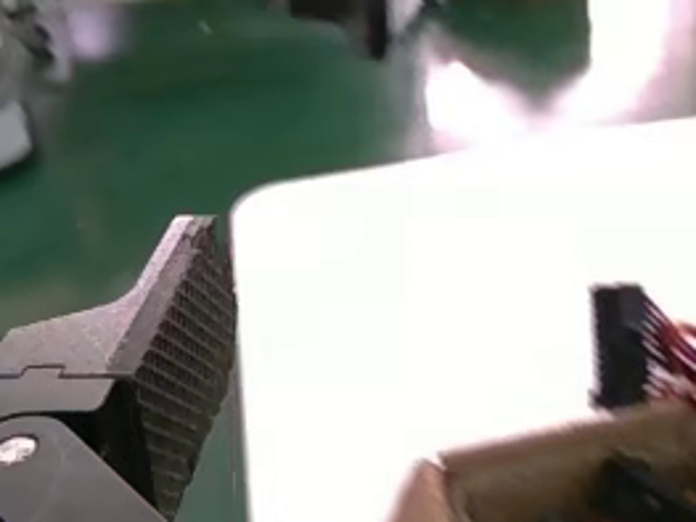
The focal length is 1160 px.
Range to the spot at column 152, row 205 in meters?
2.20
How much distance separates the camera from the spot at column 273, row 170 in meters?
2.27
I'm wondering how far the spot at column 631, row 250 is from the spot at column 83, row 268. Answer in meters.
1.36
